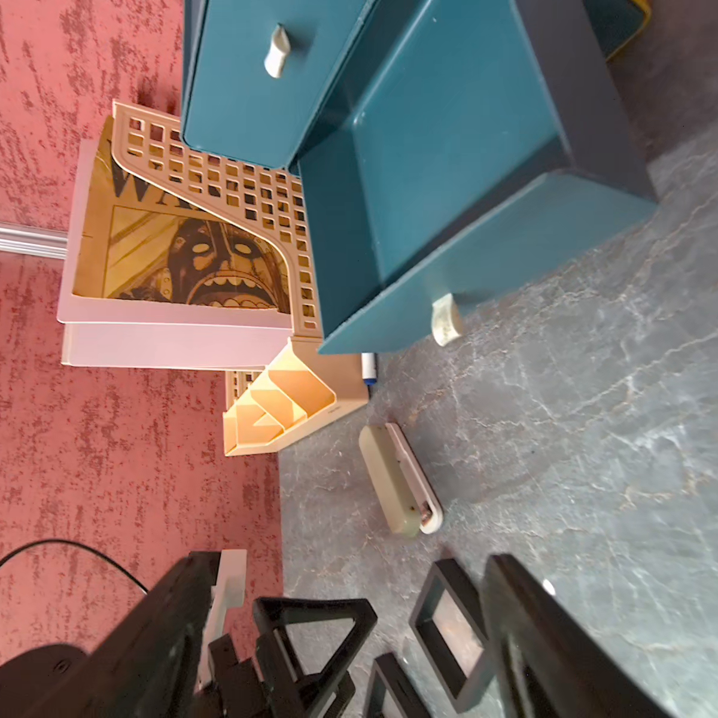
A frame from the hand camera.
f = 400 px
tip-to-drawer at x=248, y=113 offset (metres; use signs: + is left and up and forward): 0.061, 0.101, 0.235
